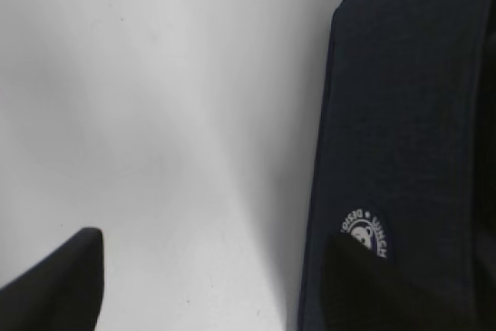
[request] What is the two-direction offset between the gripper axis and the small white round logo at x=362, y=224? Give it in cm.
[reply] Go 7.8cm right and 5.2cm down.
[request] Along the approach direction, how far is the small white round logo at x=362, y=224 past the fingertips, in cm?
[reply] Around 10.1cm to go.
